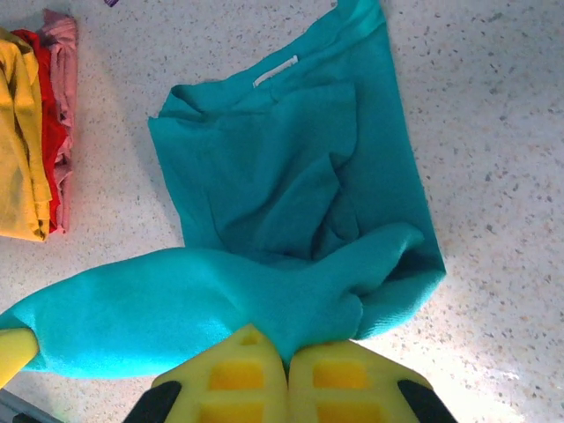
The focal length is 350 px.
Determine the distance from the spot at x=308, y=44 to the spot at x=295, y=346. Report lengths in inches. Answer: 10
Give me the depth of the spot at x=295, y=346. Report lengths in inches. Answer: 3
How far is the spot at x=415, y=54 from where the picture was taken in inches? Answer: 9
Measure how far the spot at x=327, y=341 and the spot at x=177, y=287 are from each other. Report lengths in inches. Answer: 3
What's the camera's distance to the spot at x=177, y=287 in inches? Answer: 5
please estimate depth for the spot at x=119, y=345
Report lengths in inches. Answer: 6
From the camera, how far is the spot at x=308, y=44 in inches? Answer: 10
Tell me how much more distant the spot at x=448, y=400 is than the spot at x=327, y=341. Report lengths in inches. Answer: 6
